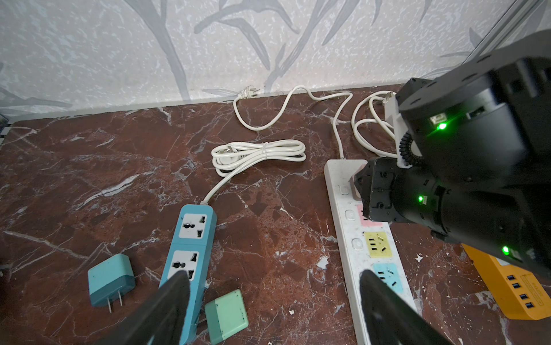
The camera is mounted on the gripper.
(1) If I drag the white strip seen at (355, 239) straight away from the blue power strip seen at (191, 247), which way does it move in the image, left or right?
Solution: right
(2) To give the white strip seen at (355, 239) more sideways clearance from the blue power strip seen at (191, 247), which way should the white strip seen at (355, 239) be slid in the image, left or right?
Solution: right
